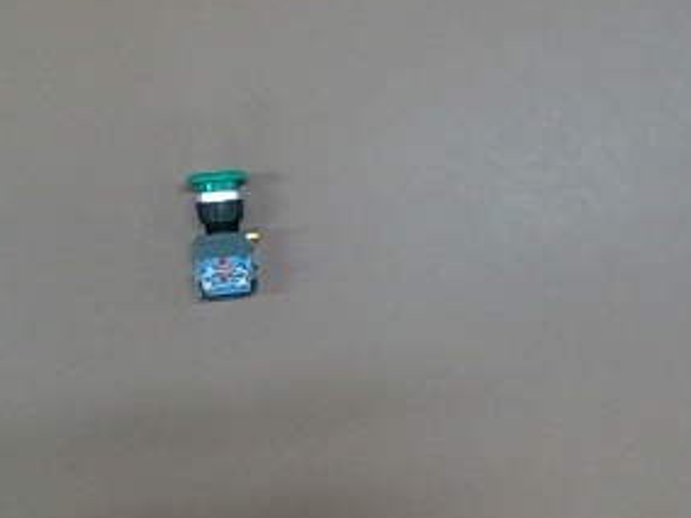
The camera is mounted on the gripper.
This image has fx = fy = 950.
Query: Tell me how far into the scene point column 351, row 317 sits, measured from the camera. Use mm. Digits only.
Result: 618
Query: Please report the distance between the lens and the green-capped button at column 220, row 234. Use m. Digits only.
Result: 0.595
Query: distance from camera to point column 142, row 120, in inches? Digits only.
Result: 24.7
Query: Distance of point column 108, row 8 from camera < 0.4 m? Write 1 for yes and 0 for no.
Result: 0
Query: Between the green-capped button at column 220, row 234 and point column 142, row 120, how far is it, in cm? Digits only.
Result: 9.8
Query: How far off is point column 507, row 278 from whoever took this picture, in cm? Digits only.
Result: 61.1
